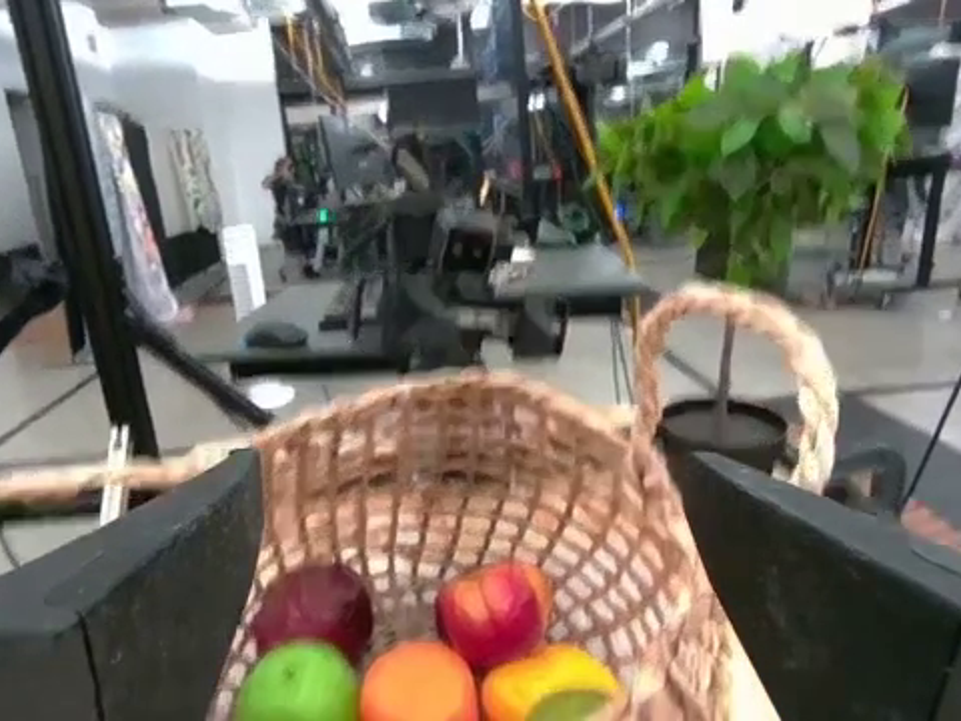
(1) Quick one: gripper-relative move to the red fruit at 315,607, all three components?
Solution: 8.6 centimetres to the left, 25.9 centimetres down and 26.3 centimetres forward in the gripper frame.
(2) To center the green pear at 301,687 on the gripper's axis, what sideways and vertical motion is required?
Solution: In gripper coordinates, pointing the fingers straight at the green pear at 301,687 calls for a shift of 8.4 centimetres to the left and 25.8 centimetres down.
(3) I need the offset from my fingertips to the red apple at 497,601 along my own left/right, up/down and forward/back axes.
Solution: 3.5 centimetres to the right, 22.4 centimetres down and 22.9 centimetres forward from the fingertips.
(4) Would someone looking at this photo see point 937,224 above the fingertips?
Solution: Yes.
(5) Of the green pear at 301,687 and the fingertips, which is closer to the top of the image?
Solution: The fingertips are nearer the top of the image than the green pear at 301,687.
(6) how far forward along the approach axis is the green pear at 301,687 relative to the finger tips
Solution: About 19.5 centimetres along the axis.
